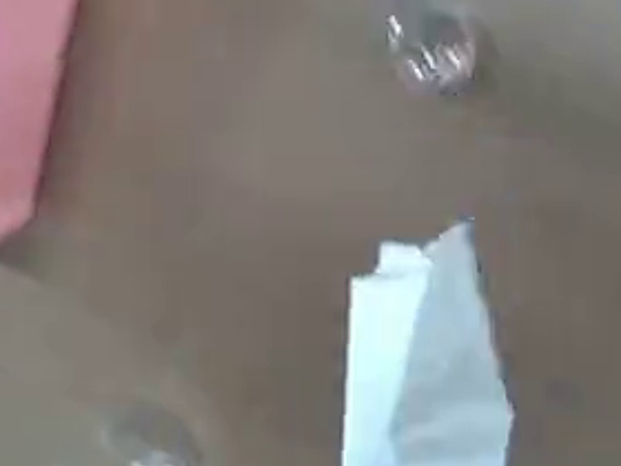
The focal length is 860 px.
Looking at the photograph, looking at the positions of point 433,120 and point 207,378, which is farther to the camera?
point 207,378

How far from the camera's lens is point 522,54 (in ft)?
1.406

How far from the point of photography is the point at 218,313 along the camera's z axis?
53.2 centimetres

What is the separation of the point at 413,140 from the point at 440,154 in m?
0.016

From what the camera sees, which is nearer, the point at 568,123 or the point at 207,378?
the point at 568,123

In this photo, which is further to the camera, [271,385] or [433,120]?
[271,385]

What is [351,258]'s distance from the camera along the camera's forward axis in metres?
0.493

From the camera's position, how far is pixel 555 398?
47.8cm

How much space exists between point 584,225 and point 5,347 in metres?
0.386

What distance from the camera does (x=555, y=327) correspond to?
0.465 metres

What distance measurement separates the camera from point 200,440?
56.6cm

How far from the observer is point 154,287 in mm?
541

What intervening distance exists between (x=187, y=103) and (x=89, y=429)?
0.788 ft

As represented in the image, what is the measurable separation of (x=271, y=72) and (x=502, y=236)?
153 mm

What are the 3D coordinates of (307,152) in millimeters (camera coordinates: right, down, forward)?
(-1, -44, 482)

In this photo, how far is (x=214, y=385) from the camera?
54.9 centimetres

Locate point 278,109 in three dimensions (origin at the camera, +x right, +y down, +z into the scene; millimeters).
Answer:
(-16, -67, 480)
